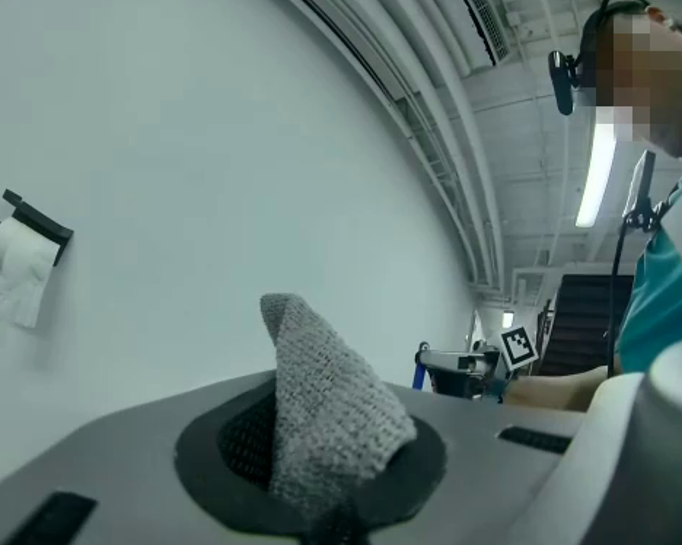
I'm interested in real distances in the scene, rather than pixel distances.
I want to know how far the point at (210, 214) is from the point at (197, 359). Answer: ~42.9 cm
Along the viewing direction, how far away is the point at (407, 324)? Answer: ~157.8 cm
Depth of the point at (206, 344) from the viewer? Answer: ~54.8 cm
